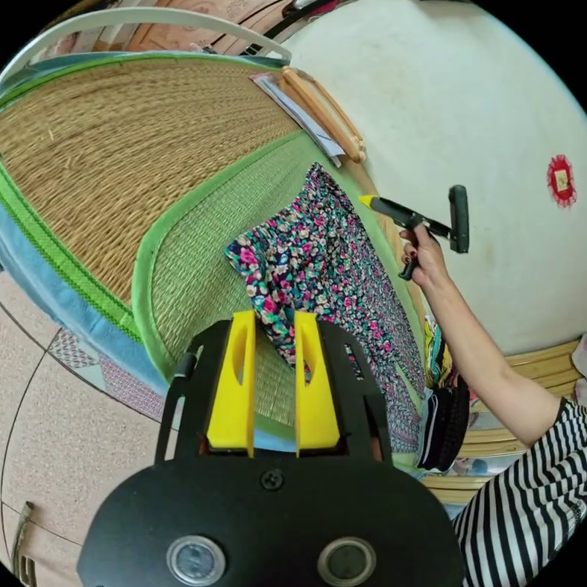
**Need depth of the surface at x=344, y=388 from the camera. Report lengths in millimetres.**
76 millimetres

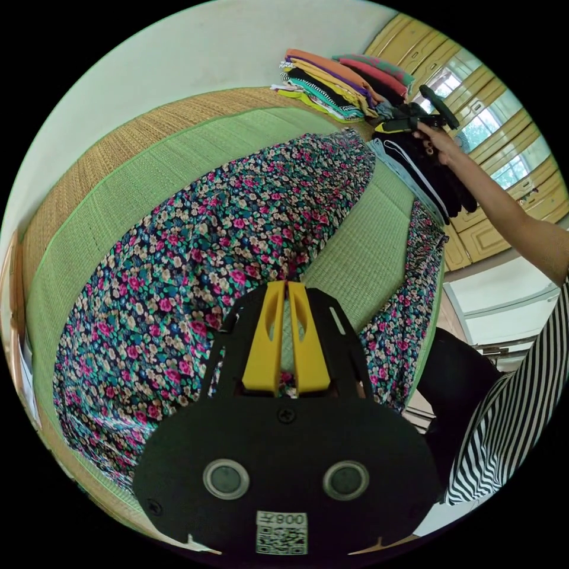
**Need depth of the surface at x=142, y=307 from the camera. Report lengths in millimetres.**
159 millimetres

